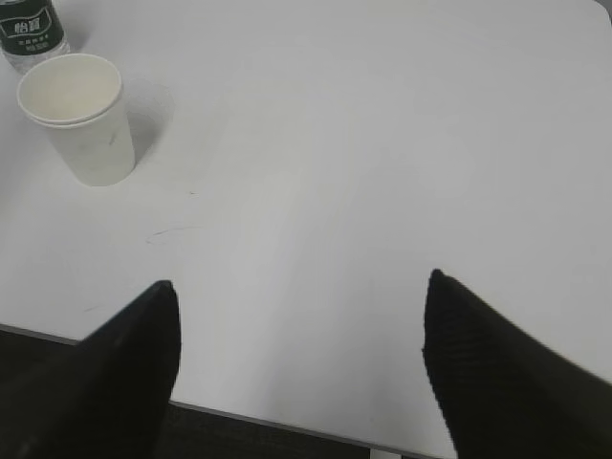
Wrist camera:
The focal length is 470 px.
Q: What planar move lines the claw up with the bottle, no forward motion? In inches, please.
A: Left: 9.6 in; up: 1.5 in.
Q: Find the depth of the bottle. In inches, please.
A: 17.3 in.
Q: What is the Euclidean distance from the gripper fingertips to the cup? In inches, please.
A: 13.6 in.
